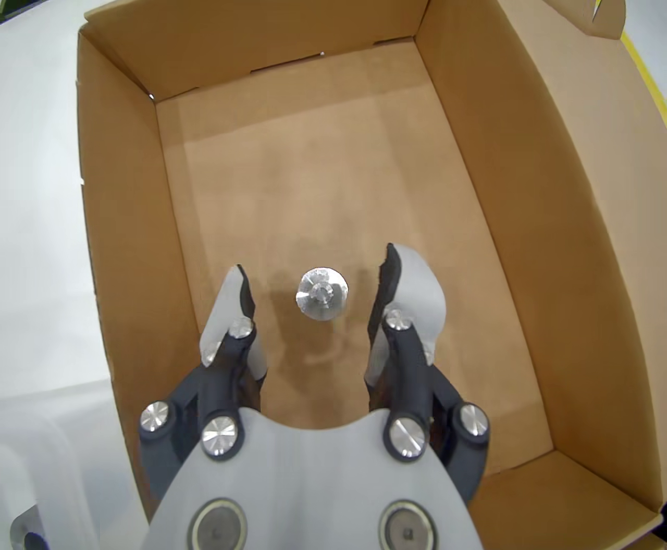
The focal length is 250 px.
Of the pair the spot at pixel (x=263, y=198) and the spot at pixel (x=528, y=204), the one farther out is the spot at pixel (x=263, y=198).
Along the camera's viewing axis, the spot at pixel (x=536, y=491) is 12.4cm out.
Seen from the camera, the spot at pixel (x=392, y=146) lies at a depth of 17.0cm.
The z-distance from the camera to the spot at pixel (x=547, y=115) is 10.8cm.
